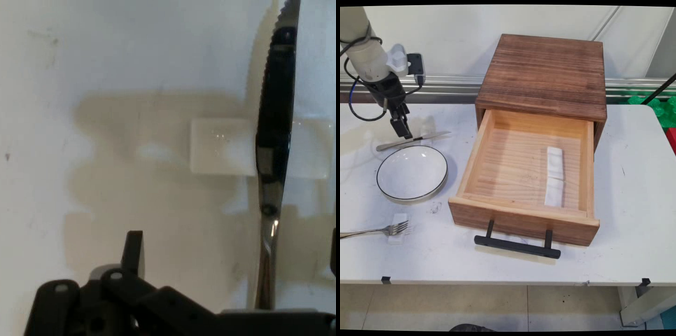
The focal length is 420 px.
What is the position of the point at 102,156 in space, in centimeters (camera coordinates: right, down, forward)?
(-4.0, -0.7, 25.5)

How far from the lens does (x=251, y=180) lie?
243 millimetres

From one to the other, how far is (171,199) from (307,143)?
8.3cm

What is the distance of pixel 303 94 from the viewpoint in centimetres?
23.1

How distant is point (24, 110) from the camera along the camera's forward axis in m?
0.258

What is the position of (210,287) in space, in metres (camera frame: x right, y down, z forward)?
(0.026, 0.072, 0.258)

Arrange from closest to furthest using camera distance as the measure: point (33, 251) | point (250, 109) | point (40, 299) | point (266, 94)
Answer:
1. point (40, 299)
2. point (266, 94)
3. point (250, 109)
4. point (33, 251)

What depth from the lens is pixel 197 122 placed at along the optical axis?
0.234 m

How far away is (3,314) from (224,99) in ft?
0.660

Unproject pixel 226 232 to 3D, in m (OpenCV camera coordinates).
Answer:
(0.034, 0.038, 0.250)

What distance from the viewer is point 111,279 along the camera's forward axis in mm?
126

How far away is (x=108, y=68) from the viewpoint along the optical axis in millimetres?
245

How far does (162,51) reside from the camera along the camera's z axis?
0.784 ft

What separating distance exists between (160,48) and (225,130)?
2.36 inches

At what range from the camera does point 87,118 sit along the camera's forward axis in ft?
0.829

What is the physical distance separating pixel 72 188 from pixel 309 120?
0.470 feet

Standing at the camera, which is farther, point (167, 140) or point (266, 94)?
point (167, 140)

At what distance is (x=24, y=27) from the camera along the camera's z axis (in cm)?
24.9

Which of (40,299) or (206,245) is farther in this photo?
(206,245)

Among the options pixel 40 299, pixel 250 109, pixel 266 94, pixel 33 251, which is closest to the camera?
pixel 40 299

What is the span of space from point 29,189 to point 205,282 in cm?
12.3

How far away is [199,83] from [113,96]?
0.168ft
